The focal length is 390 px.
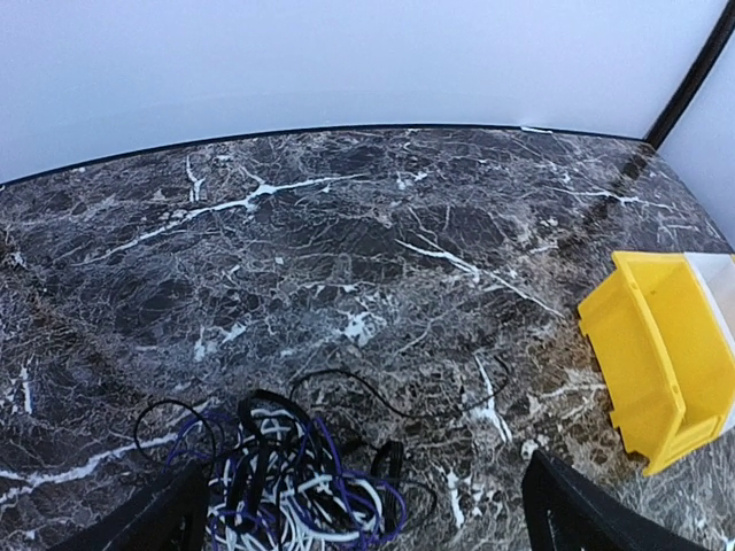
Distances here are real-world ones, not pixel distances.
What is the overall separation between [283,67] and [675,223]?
59.5cm

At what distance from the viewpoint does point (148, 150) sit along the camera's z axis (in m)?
0.38

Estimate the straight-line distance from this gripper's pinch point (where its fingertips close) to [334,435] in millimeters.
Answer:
161

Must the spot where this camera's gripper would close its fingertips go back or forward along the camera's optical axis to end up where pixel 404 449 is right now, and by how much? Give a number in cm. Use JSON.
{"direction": "forward", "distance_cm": 15.3}

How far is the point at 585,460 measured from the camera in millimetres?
252

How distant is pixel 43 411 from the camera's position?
0.690 feet

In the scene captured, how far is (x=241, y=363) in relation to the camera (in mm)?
263

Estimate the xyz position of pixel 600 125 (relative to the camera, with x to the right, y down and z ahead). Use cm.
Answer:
(43.9, -27.5, 58.6)

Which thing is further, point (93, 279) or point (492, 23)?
point (492, 23)

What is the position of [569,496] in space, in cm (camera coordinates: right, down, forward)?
(4.4, 4.6, 6.6)

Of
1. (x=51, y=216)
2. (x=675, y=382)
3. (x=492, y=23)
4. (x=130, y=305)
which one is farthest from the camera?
(x=492, y=23)

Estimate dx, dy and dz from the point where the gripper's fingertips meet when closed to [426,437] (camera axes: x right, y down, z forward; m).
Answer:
(0.044, 0.056, 0.160)

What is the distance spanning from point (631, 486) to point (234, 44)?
547 mm

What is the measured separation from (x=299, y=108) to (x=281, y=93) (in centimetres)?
3.0

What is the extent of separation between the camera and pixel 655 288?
32.8cm

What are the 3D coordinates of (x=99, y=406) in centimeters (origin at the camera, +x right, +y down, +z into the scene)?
(-18.1, 9.1, 22.4)

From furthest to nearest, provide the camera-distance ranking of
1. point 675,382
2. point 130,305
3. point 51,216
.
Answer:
1. point 51,216
2. point 130,305
3. point 675,382

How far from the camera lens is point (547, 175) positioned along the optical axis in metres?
0.45

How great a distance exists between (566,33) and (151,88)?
52.5 centimetres

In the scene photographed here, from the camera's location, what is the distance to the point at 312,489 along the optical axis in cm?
17.5

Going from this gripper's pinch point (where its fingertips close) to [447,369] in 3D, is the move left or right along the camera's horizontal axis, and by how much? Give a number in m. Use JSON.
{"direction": "right", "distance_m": 0.064}

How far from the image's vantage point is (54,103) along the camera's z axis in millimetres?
302

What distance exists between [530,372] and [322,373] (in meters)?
0.17

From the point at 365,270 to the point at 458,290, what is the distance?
0.08m

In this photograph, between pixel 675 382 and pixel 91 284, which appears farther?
pixel 91 284

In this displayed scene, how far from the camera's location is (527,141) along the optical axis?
0.49 metres

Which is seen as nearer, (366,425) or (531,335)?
(366,425)
